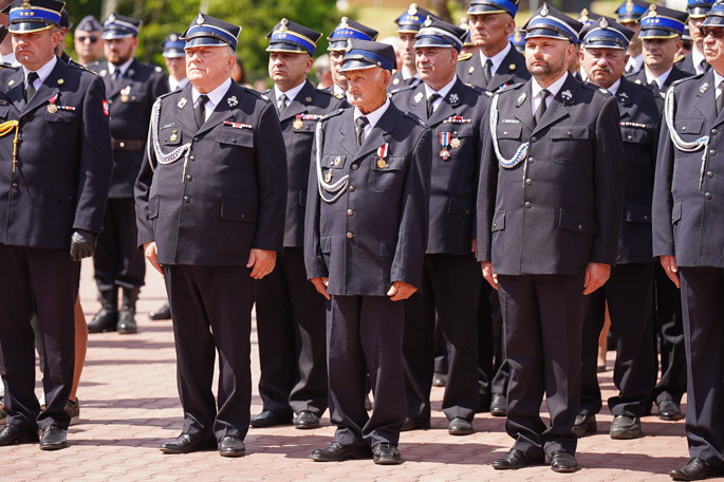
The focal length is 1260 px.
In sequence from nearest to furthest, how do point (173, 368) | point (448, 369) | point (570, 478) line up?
point (570, 478), point (448, 369), point (173, 368)

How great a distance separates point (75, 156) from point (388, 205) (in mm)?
1997

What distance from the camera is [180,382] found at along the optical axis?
25.3 ft

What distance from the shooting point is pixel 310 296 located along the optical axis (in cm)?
880

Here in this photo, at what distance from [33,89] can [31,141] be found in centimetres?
36

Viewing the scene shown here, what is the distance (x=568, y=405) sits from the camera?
7.31m

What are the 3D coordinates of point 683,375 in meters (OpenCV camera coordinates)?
(2.27, 0.95, 8.91)

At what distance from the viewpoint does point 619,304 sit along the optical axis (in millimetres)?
8435

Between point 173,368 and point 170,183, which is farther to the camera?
point 173,368

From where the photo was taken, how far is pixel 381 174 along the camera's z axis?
747 centimetres

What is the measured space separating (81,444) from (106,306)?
4.78m

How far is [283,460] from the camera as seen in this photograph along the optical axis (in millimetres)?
7562

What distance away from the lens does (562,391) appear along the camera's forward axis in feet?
24.0

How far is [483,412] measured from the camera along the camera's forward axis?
29.9 ft

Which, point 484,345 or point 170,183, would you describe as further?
point 484,345

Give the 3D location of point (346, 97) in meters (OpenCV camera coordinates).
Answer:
(-0.11, -1.01, 8.88)

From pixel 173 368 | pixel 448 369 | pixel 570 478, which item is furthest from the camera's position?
pixel 173 368

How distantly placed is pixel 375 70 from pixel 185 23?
36.4m

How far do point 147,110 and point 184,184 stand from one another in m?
5.15

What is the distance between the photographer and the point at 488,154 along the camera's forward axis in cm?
759

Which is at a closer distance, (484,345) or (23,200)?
(23,200)

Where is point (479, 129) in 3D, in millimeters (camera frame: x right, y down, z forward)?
(793, -754, 8480)

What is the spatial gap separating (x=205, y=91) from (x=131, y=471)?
2.31m
